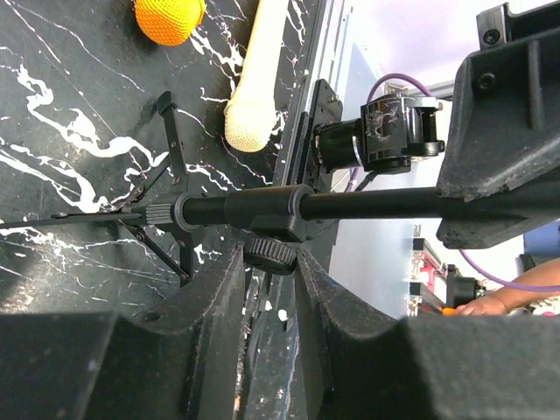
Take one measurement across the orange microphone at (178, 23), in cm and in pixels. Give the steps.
True size ≈ 4.6 cm
Edge pixels: (138, 23), (200, 23)
Apparent size = 200 − 138 = 62 px
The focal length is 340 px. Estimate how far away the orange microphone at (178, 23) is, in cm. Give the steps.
Distance = focal length × true size / apparent size = 340 × 4.6 / 62 = 25.2 cm
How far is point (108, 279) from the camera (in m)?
0.238
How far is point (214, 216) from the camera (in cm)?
16.7
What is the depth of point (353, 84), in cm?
59.2
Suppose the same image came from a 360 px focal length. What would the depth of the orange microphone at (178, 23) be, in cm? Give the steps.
Distance = focal length × true size / apparent size = 360 × 4.6 / 62 = 26.7 cm
